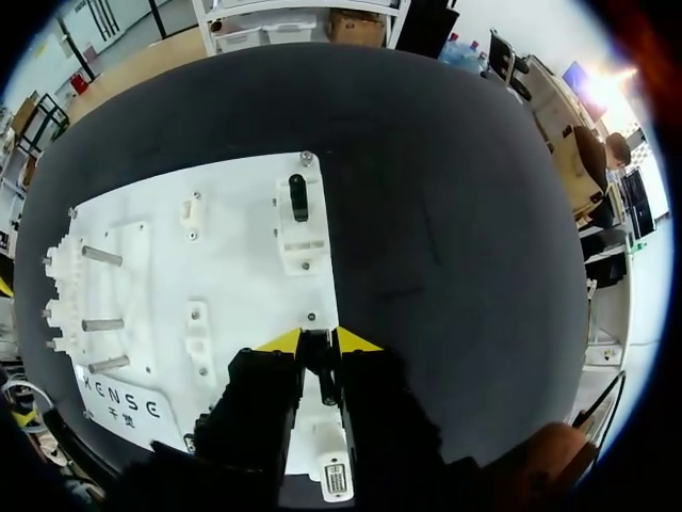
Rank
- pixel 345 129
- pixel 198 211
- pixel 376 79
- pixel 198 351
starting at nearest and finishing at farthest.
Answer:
pixel 198 351 < pixel 198 211 < pixel 345 129 < pixel 376 79

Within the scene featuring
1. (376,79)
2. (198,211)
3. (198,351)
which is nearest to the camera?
(198,351)

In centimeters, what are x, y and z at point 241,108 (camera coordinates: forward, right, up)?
(17.5, -8.4, 13.6)

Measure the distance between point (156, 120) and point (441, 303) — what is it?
1.104ft

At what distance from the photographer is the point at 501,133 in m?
0.21

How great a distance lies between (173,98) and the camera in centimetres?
17.6

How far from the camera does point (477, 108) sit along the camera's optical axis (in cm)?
21.3

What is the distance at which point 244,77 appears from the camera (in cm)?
18.8

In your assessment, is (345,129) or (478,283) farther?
(345,129)

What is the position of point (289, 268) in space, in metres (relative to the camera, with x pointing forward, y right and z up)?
(0.137, -0.024, -0.012)

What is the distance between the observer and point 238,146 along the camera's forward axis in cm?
16.4

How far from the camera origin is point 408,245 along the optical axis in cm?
15.6

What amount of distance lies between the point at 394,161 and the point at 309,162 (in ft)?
0.23

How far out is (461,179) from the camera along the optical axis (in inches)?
6.91

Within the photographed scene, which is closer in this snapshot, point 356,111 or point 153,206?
point 153,206

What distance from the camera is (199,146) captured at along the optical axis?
0.532ft

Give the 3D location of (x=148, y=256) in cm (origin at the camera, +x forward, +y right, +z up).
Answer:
(13.3, -13.8, -0.6)

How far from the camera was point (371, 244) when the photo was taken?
15.4 cm

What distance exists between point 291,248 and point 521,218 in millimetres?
238

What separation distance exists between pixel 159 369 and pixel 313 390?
4.64 inches

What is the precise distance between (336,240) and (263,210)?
0.05 metres

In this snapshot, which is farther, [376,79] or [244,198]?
[376,79]

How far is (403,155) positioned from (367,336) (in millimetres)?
148
